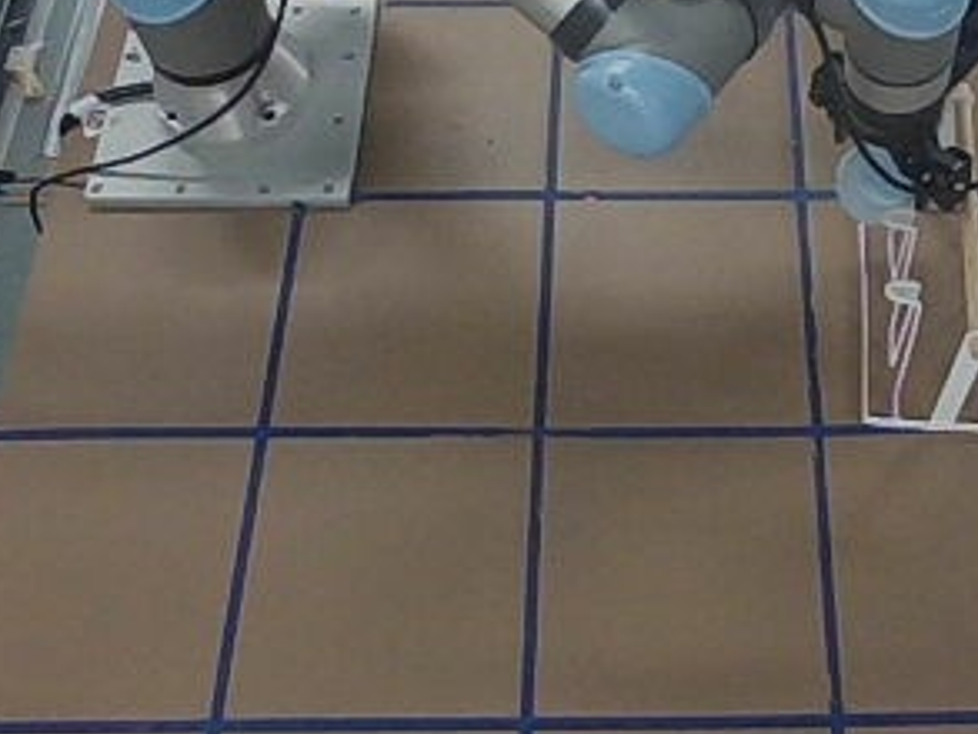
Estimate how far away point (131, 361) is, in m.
1.09
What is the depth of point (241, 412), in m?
1.07
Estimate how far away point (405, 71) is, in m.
1.26
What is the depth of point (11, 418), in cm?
106.5
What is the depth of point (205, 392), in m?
1.08
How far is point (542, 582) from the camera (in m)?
1.00
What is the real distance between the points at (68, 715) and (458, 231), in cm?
50.7
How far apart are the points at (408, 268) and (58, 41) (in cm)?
151.4
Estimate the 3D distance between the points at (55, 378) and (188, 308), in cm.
12.5
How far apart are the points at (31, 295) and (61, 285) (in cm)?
2.8
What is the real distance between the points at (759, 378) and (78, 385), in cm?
60.0
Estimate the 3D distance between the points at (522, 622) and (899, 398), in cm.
36.8
